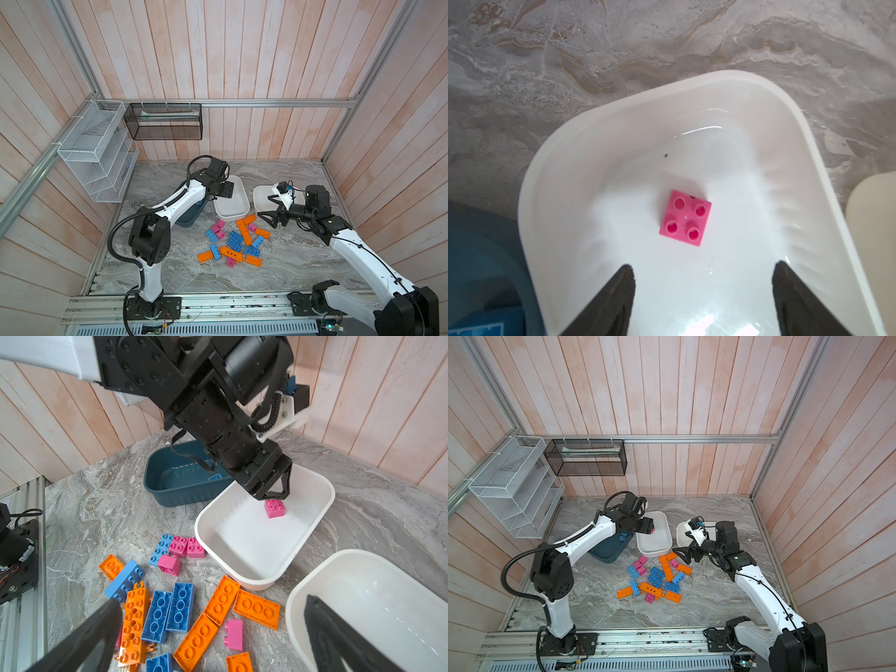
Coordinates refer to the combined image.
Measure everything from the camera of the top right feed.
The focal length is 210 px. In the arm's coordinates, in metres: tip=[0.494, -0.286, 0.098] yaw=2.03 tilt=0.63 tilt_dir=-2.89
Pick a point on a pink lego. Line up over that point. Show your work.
Pink lego: at (685, 218)
Spot straight below the gripper: (688, 244)
Error right in the image ≈ -0.003 m
Error up in the image ≈ 0.017 m
Image right, in the arm's axes = (cos(yaw), sin(yaw)) = (cos(2.03), sin(2.03)) = (-0.443, 0.896)
Image up, in the arm's axes = (-sin(yaw), cos(yaw)) = (-0.896, -0.443)
Move = error right × image right + error up × image up = -0.003 × (-0.443, 0.896) + 0.017 × (-0.896, -0.443) = (-0.014, -0.010) m
New position = tip + move = (0.494, -0.286) + (-0.014, -0.010) = (0.480, -0.296) m
Distance to move = √((-0.014)² + (-0.010)²) = 0.017 m
Lined up before moving (within 0.02 m)? 0.017 < 0.02, so yes
